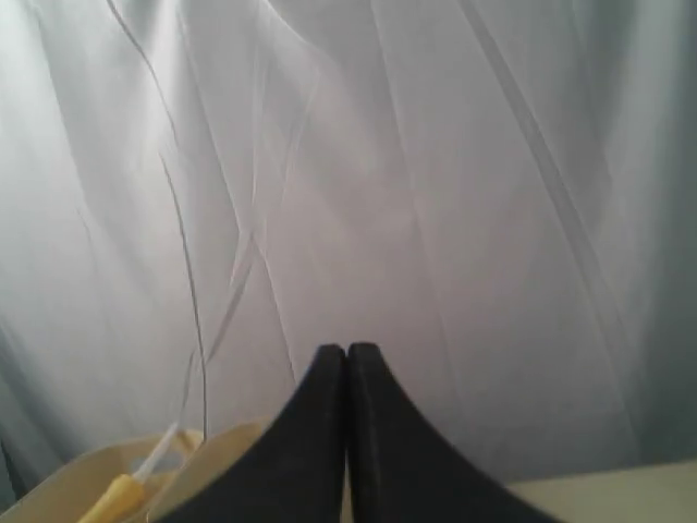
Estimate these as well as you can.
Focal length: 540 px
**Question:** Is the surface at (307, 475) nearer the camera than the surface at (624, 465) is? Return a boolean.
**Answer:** True

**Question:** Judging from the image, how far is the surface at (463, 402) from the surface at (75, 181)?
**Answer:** About 709 millimetres

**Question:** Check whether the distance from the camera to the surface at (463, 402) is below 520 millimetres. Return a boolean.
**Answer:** False

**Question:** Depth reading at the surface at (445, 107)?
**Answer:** About 773 millimetres

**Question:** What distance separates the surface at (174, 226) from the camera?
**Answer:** About 866 millimetres

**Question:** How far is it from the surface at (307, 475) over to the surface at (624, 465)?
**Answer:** About 888 millimetres

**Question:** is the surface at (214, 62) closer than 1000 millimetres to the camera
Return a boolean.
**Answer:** True

